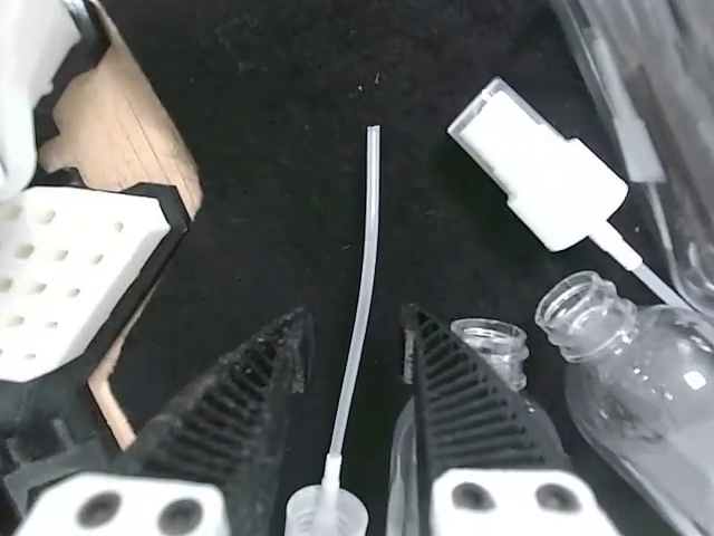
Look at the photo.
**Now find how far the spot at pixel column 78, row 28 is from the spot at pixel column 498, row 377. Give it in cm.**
13.7

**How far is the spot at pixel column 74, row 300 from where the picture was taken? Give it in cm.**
13.1

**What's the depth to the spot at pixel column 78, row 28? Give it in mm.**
135

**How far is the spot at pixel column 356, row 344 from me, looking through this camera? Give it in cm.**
14.7

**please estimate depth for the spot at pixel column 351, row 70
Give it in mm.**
137

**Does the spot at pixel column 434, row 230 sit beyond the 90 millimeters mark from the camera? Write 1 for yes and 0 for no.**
1

